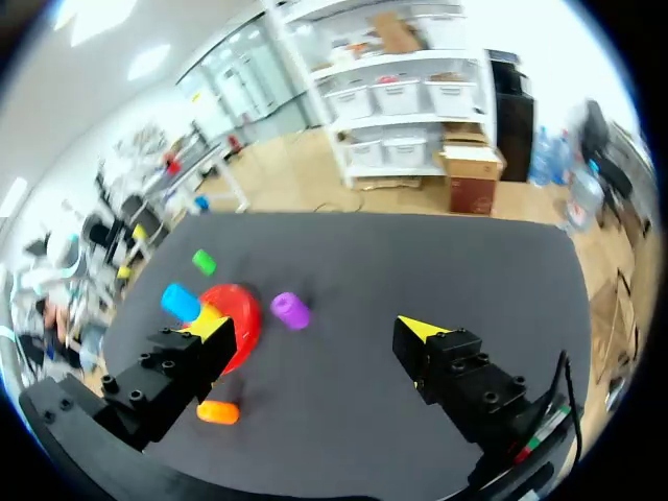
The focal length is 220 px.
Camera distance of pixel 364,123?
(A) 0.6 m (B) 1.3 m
B
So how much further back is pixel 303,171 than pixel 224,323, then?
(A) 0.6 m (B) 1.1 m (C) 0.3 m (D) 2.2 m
D
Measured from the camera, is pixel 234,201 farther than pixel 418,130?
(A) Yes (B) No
A
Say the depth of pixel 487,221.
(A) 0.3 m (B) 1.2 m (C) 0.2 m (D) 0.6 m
A
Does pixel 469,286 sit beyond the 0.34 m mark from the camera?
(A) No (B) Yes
A
